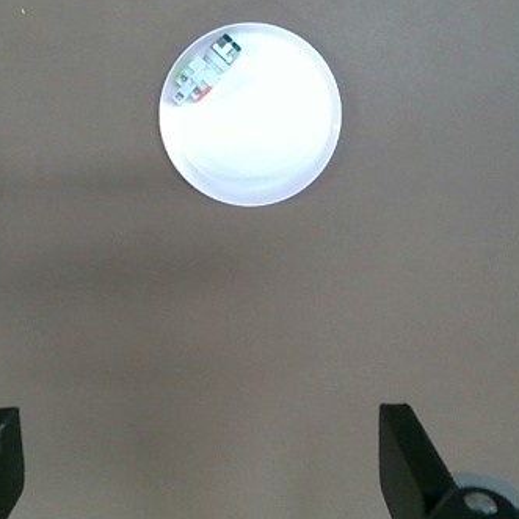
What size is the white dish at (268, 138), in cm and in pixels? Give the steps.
True size ~ 18.5 cm
Opposite edges: (250, 22), (250, 206)
Apparent size = 206 - 22 = 184 px
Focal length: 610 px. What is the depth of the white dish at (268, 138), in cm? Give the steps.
Depth = focal length * true size / apparent size = 610 * 18.5 / 184 = 61.3 cm
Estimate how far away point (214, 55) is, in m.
0.59
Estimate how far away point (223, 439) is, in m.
0.69
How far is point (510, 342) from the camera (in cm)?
66.0
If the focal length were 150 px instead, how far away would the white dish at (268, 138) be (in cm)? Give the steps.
Depth = focal length * true size / apparent size = 150 * 18.5 / 184 = 15.1 cm
